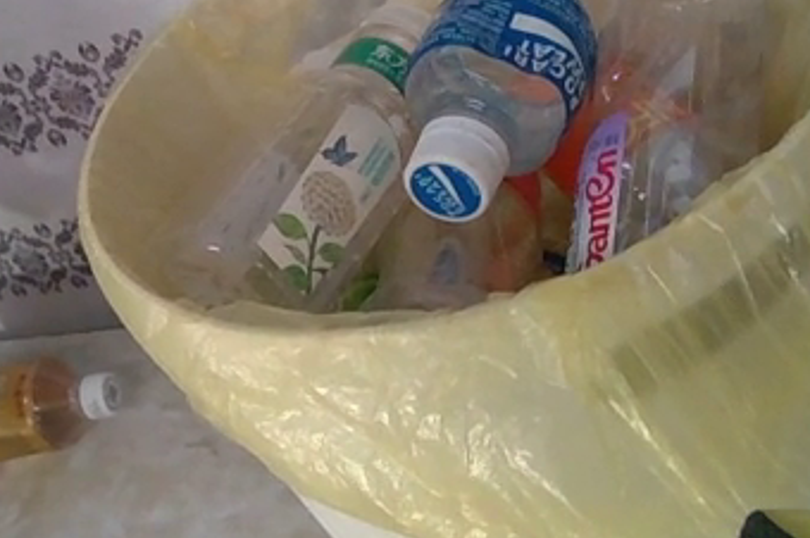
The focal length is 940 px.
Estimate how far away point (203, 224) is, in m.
0.320
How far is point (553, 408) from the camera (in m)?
0.210
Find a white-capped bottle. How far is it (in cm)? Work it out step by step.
Pixel: (684, 41)
Edge pixels: (599, 84), (761, 111)
Apparent size = √((761 − 599)² + (111 − 84)²) = 164 px
Actual size ≈ 6.0 cm
Distance from the camera = focal length × actual size / apparent size = 940 × 6.0 / 164 = 34.4 cm
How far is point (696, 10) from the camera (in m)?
0.354
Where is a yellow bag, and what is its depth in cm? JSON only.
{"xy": [594, 422], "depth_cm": 20.9}
